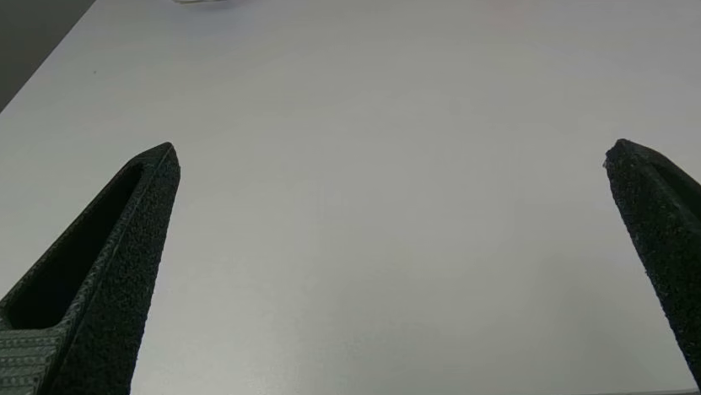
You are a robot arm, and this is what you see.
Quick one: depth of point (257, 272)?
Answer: about 0.275 metres
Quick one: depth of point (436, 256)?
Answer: about 0.270 metres
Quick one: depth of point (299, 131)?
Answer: about 0.352 metres
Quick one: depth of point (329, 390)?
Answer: about 0.227 metres
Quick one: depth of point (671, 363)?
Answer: about 0.220 metres
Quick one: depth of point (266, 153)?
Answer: about 0.340 metres
